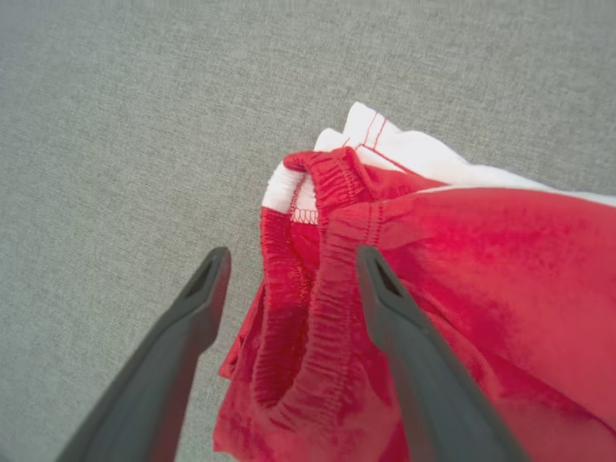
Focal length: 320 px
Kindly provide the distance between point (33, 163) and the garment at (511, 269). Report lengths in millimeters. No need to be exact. 273 millimeters
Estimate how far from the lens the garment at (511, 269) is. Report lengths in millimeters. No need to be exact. 122 millimeters
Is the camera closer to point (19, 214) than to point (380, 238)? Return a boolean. False
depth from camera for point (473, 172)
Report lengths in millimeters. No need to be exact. 144 millimeters
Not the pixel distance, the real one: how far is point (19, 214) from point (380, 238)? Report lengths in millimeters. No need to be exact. 232 millimeters
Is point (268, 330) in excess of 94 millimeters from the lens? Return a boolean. True
